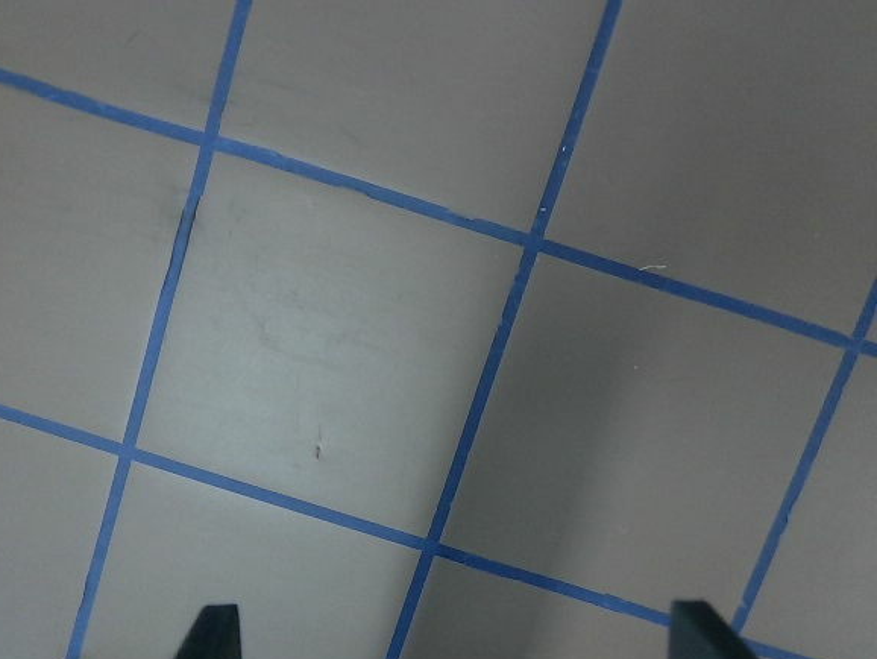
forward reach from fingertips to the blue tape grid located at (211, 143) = 35.7 cm
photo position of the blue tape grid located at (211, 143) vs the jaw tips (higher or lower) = Higher
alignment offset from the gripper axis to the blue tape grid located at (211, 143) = Left by 14.3 cm / up by 17.9 cm
